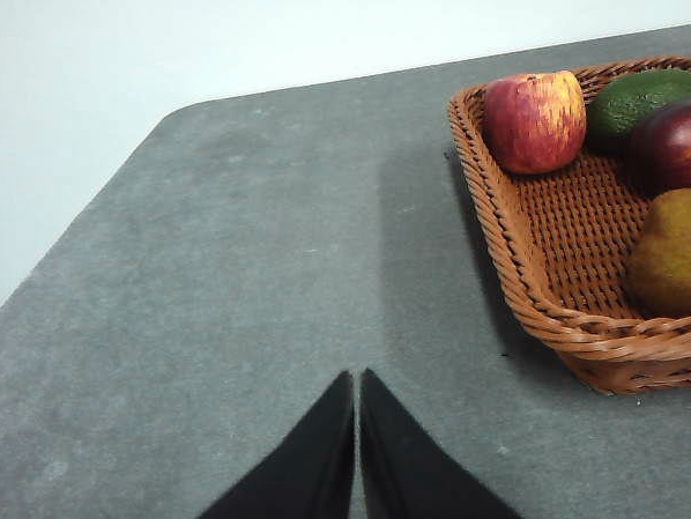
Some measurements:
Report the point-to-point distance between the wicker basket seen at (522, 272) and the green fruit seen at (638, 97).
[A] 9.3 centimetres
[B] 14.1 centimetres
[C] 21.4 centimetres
[C] 21.4 centimetres
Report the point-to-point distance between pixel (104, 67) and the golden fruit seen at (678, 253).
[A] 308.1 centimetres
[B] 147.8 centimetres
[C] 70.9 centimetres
[C] 70.9 centimetres
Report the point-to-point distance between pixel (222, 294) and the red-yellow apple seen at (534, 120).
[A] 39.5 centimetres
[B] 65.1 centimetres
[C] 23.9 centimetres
[C] 23.9 centimetres
